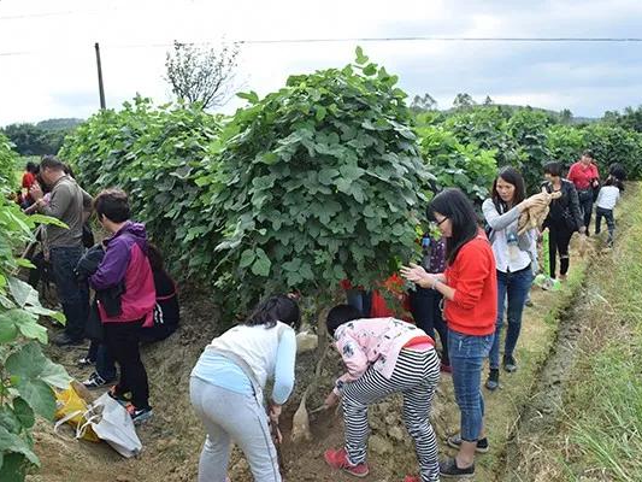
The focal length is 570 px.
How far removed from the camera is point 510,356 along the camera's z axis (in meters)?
4.93

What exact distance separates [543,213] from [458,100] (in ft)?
119

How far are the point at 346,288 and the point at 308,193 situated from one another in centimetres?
84

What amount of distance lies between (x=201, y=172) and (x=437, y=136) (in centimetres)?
244

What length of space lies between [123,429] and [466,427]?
7.27 feet

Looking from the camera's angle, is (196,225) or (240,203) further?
(196,225)

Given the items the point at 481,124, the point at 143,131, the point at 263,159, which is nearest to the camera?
the point at 263,159

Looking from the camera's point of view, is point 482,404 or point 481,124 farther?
point 481,124

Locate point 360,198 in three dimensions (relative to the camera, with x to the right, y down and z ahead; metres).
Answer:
(0.22, -0.24, 3.18)

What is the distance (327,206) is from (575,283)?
18.4ft

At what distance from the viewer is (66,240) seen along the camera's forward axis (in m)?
5.08

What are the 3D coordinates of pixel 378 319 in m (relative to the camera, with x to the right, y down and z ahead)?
(0.32, 0.43, 3.09)

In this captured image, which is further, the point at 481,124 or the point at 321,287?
the point at 481,124

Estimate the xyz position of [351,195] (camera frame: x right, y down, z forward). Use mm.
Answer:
(176, -264, 3307)

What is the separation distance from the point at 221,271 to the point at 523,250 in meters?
2.37

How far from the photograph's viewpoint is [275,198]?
3401 mm

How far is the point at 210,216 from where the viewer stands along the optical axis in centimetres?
425

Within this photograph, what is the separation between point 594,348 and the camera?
4.45m

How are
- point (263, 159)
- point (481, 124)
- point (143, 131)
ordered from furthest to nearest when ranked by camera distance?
point (481, 124)
point (143, 131)
point (263, 159)

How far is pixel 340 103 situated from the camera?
347 centimetres

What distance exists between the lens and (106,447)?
375 centimetres

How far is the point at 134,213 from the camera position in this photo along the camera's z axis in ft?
19.0

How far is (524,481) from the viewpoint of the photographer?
327cm
